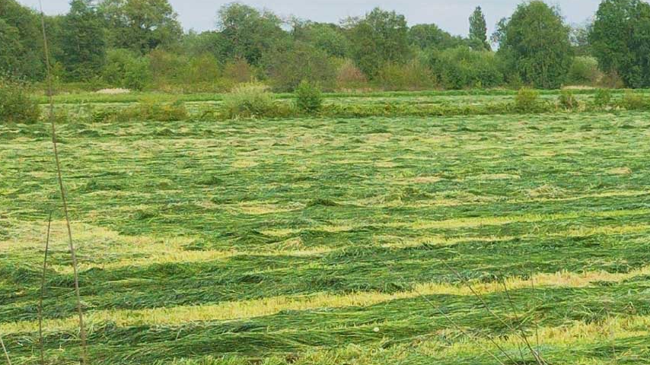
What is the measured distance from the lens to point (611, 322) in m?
6.63

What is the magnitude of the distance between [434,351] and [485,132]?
20975 millimetres

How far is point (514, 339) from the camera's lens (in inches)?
245

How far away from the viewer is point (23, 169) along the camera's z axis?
740 inches

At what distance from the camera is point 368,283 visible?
26.8 ft

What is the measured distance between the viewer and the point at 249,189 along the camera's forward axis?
1495cm

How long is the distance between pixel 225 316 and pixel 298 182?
27.6ft

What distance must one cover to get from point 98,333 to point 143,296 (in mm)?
1147

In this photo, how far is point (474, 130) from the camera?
27627mm

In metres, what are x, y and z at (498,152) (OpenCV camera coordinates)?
(3.55, -0.62, 20.54)

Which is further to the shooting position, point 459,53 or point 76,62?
point 459,53

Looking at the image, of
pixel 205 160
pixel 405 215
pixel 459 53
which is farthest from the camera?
pixel 459 53

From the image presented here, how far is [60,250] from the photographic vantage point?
398 inches

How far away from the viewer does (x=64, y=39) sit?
143 feet

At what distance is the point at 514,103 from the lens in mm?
39289

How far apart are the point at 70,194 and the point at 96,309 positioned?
24.5 ft

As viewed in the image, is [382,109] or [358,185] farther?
[382,109]

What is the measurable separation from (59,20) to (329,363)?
41.6 meters

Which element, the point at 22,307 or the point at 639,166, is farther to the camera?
the point at 639,166

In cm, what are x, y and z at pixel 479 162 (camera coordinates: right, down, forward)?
(281, -37, 1842)

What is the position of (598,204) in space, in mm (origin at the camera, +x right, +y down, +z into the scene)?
(3431, 274, 12461)

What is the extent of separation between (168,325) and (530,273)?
3036 millimetres

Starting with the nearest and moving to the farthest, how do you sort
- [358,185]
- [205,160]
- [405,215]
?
[405,215] < [358,185] < [205,160]
